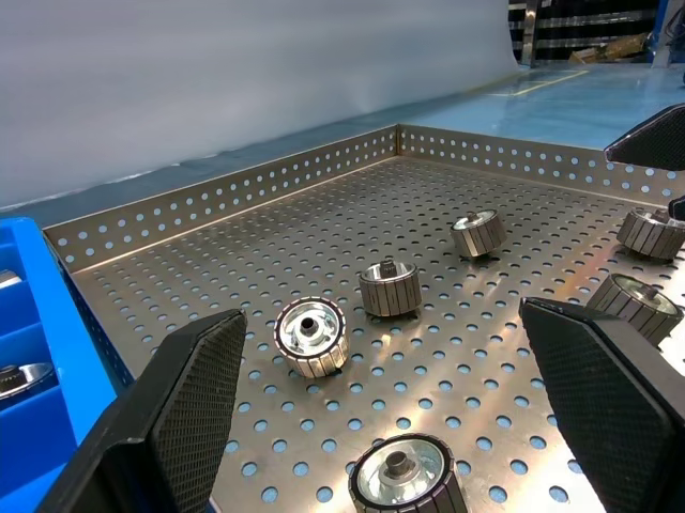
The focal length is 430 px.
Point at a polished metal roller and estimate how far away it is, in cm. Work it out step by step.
Pixel: (391, 288)
Edges: (362, 292), (419, 282)
Size in pixels = sqrt((419 - 362)^2 + (292 - 282)^2) = 58 px
True size ≈ 3.6 cm
Depth = focal length * true size / size in pixels = 430 * 3.6 / 58 = 26.7 cm
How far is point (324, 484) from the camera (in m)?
0.18
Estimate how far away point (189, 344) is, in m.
0.08
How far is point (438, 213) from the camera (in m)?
0.40
